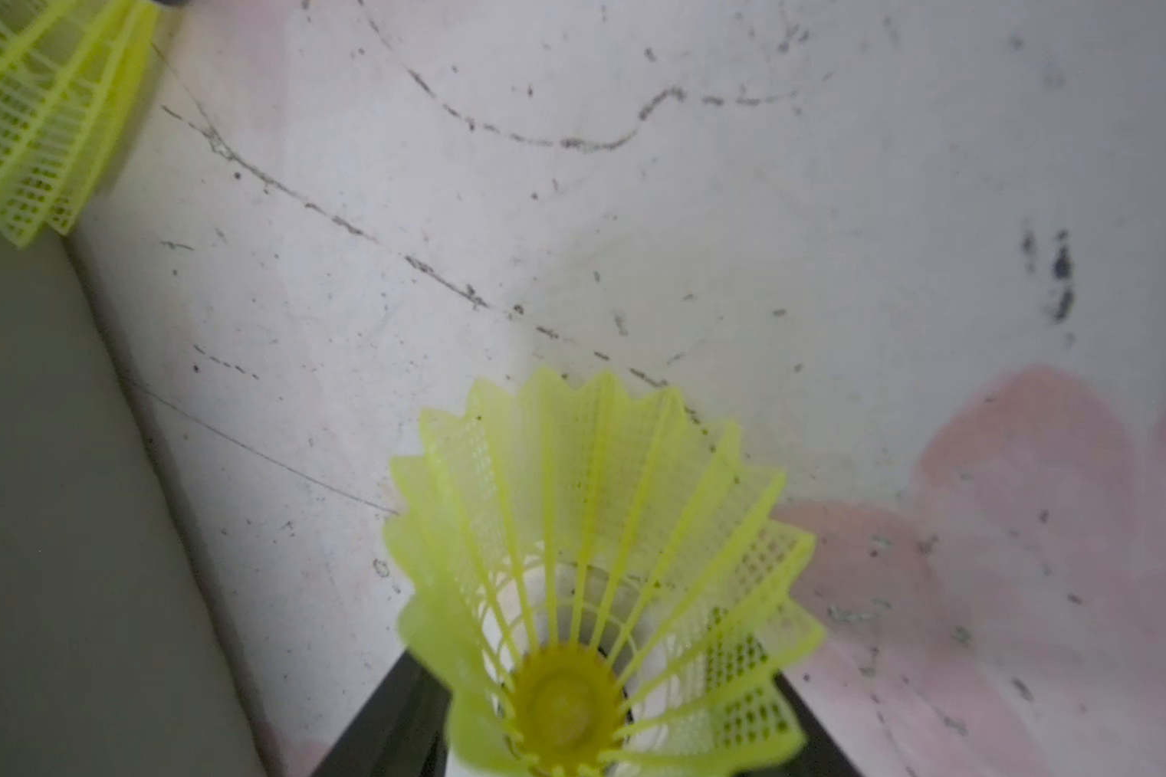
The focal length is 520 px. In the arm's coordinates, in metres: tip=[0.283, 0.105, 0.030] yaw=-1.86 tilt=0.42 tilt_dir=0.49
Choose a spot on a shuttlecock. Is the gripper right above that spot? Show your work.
Shuttlecock: pixel (1, 5)
Where the gripper would land: (589, 624)
Offset right in the picture ≈ -0.097 m
Offset up in the picture ≈ 0.106 m
Picture right, in the arm's axes = (cos(yaw), sin(yaw)) = (cos(-1.86), sin(-1.86)) = (-0.285, -0.958)
Picture up, in the arm's axes = (-sin(yaw), cos(yaw)) = (0.958, -0.285)
Move = offset right × picture right + offset up × picture up = -0.097 × (-0.285, -0.958) + 0.106 × (0.958, -0.285) = (0.129, 0.063) m
Target = tip + move = (0.283, 0.105) + (0.129, 0.063) = (0.412, 0.168) m
Length of the move = √(0.129² + 0.063²) = 0.144 m
Lined up (within 0.02 m)? 0.144 ≥ 0.02, so no
